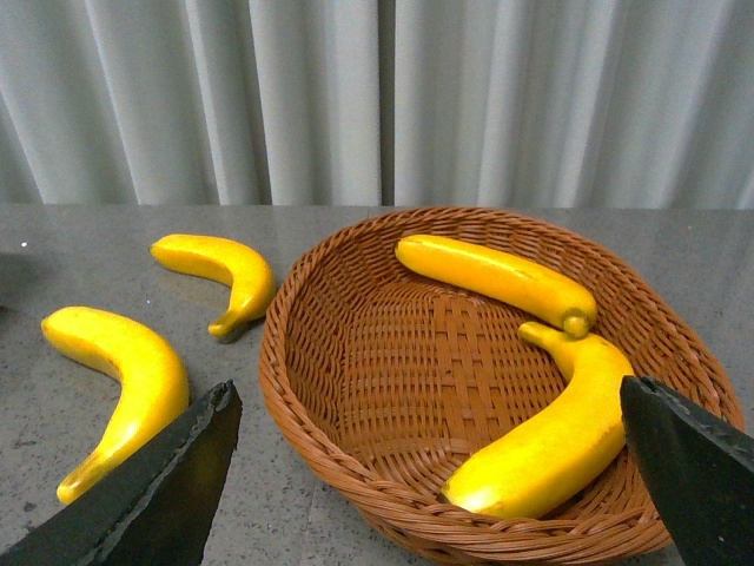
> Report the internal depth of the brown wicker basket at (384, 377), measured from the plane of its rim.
0.057 metres
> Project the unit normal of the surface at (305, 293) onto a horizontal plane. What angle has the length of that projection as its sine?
68°
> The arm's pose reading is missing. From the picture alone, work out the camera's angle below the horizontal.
29°
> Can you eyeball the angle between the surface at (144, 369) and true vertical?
88°
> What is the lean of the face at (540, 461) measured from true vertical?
78°
